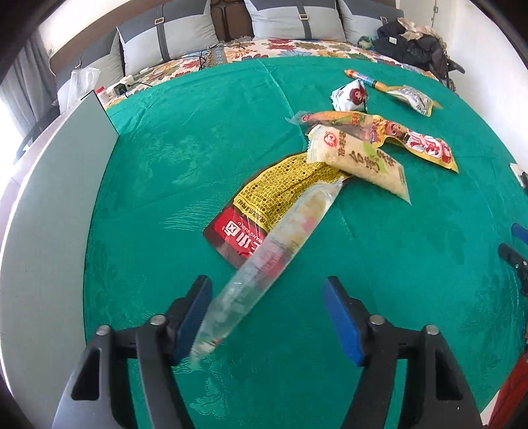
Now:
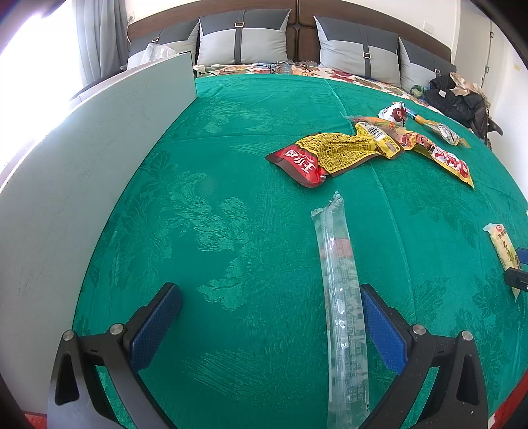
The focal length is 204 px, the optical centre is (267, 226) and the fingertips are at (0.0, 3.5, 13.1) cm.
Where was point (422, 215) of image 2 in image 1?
[402, 253]
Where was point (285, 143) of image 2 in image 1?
[221, 198]
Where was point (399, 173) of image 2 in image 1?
[371, 195]
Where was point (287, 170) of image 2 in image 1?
[232, 261]
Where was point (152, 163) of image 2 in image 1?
[93, 264]
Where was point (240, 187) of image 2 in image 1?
[184, 292]
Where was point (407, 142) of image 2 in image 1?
[375, 136]
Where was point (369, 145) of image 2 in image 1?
[330, 171]
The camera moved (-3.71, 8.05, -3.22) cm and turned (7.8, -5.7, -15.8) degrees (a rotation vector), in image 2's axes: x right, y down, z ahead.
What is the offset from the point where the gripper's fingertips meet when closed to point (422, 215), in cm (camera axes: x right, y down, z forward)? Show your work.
Same point in image 1: (402, 253)
Lens distortion: too large to triangulate
Depth by eye ≈ 14.9 cm
Right of the camera ≈ 14.5 cm
Down from the camera ≈ -1.0 cm
From the fingertips = (right, down, depth) − fingertips = (14.5, -1.0, 14.9) − (0.0, 3.5, 13.1) = (14.5, -4.5, 1.8) cm
Between the fingers? no
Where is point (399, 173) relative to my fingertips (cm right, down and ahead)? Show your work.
Same point in image 1: (371, 195)
Lens distortion: too large to triangulate
Depth by eye ≈ 18.4 cm
Right of the camera ≈ 14.6 cm
Down from the camera ≈ -5.9 cm
From the fingertips = (right, down, depth) − fingertips = (14.6, -5.9, 18.4) − (0.0, 3.5, 13.1) = (14.6, -9.4, 5.3) cm
Between the fingers? no
